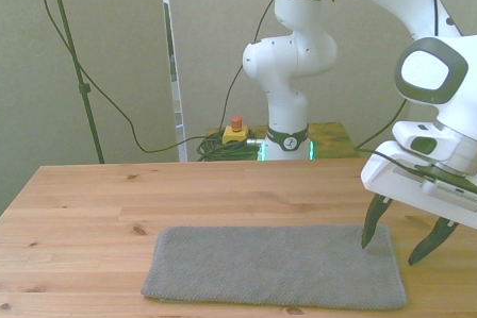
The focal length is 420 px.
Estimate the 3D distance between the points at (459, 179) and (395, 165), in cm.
8.6
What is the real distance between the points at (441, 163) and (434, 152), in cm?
2.7
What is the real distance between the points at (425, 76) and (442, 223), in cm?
22.2
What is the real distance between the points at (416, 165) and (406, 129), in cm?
5.4
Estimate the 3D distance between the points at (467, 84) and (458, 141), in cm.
7.3
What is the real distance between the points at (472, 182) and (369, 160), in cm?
14.2
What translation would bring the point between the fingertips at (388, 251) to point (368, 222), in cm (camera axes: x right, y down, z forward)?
-3.9, -4.8, -2.4
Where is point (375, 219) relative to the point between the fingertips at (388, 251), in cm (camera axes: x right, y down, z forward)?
-3.3, -5.4, -3.4
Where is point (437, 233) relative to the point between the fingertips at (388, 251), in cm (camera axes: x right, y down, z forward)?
6.0, -3.3, -3.6
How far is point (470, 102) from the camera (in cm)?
53.0
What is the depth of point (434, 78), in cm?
55.3
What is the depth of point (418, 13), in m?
0.69
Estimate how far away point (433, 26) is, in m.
0.68
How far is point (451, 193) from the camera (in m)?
0.60
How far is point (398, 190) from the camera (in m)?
0.60
